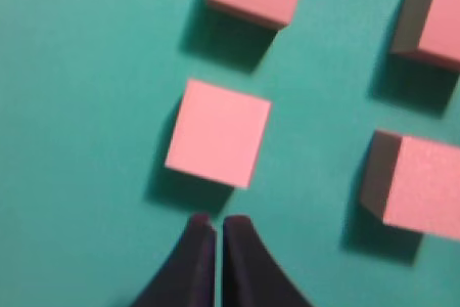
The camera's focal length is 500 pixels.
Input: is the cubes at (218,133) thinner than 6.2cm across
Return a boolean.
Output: True
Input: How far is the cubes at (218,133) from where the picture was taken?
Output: Looks like 16.8cm.
